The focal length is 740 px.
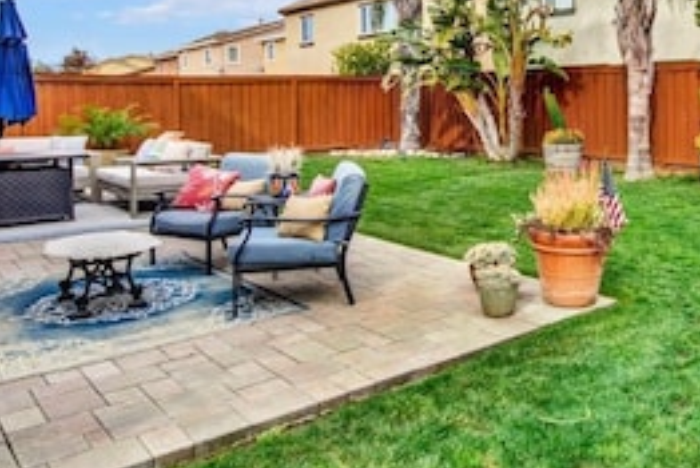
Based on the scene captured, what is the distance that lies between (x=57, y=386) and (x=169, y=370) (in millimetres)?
550

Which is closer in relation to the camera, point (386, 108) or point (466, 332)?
point (466, 332)

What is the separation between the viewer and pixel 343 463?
350 cm

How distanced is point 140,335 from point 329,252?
1303mm

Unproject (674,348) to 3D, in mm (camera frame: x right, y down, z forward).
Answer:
(1984, 705, 4350)

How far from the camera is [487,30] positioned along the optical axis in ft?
43.7

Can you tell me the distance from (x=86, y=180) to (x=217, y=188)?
195 inches

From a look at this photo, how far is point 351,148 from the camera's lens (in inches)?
707

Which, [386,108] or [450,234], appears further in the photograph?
[386,108]

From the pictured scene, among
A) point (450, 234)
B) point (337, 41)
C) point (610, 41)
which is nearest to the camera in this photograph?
point (450, 234)

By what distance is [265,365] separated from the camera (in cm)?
467

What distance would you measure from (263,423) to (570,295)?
238 centimetres

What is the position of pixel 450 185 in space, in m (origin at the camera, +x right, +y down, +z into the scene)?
(1.59, -0.77, 11.38)

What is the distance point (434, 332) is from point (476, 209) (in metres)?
4.52

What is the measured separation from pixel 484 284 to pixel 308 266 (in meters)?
1.29

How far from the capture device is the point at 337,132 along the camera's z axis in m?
17.8

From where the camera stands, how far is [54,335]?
547 centimetres

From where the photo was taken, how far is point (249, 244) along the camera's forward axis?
5.74 m

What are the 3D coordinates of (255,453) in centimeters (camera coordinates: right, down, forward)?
(-37, 95, 369)

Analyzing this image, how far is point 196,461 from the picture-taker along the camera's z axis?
372 cm

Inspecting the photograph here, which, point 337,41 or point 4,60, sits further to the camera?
point 337,41

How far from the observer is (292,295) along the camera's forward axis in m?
6.09

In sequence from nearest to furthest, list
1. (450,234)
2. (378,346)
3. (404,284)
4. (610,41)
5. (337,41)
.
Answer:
1. (378,346)
2. (404,284)
3. (450,234)
4. (610,41)
5. (337,41)
